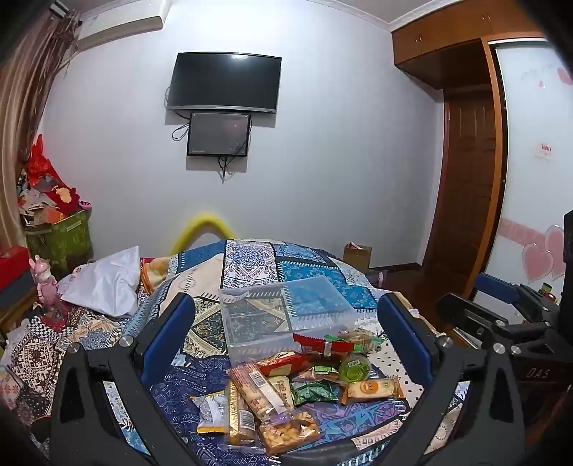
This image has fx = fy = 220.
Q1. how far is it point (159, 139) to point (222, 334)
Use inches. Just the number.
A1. 52.9

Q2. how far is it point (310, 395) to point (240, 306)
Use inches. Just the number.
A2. 11.5

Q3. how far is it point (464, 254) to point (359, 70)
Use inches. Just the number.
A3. 72.3

